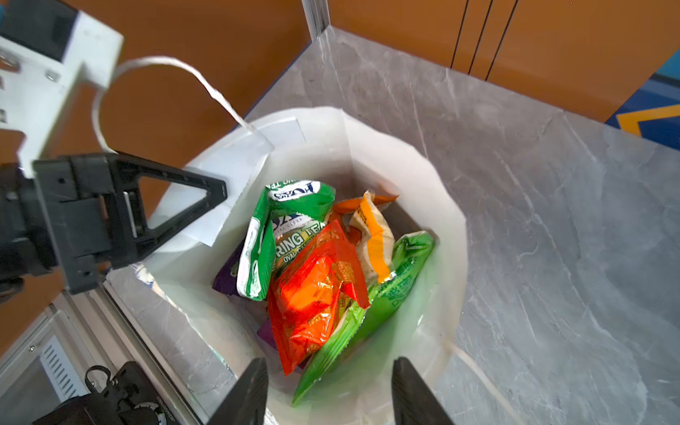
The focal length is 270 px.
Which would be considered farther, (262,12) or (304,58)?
(304,58)

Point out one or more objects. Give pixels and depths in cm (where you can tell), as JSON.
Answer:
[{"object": "big green packet", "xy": [399, 270]}, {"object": "yellow-orange packet", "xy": [374, 232], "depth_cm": 23.6}, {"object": "bag", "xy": [453, 232], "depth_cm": 18.5}, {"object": "red packet", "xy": [310, 299], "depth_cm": 20.9}, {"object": "handle", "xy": [183, 66]}, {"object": "green-white packet", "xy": [260, 239], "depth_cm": 20.0}]

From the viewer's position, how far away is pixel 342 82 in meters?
0.596

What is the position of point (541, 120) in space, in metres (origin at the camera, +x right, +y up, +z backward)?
(0.350, 0.149, -0.495)

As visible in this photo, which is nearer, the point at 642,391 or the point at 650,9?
the point at 642,391

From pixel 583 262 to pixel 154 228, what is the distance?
0.515 metres

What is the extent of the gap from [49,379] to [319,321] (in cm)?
56.2

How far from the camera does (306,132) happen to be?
225 mm

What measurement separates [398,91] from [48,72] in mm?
528

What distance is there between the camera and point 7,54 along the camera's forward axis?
5.28 inches

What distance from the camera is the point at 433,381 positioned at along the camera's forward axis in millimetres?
165

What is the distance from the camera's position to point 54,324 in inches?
18.54

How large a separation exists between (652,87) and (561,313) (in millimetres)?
339

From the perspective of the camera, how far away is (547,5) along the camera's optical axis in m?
0.424

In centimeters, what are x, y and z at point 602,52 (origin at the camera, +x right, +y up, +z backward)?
(38.9, 22.0, -42.6)

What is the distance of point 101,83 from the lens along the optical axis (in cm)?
15.5

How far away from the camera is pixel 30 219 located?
135 millimetres

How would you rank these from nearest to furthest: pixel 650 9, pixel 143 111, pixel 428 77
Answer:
pixel 650 9 → pixel 143 111 → pixel 428 77
